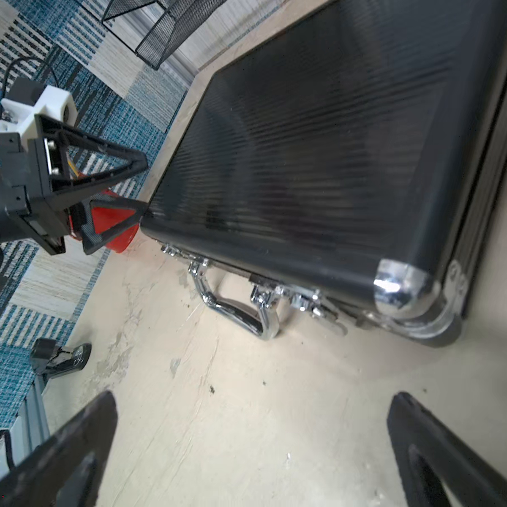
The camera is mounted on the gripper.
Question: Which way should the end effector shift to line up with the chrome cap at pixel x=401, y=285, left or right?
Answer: right

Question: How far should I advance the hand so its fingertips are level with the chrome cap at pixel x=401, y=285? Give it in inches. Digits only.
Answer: 0.7

